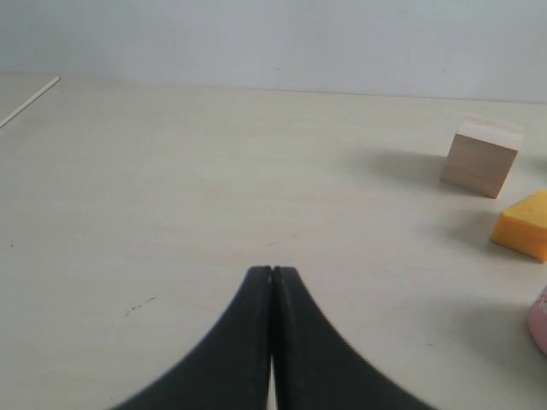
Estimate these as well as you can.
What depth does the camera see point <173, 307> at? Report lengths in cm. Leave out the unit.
32

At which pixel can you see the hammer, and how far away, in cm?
hammer not visible

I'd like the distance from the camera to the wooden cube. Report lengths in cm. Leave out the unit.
43

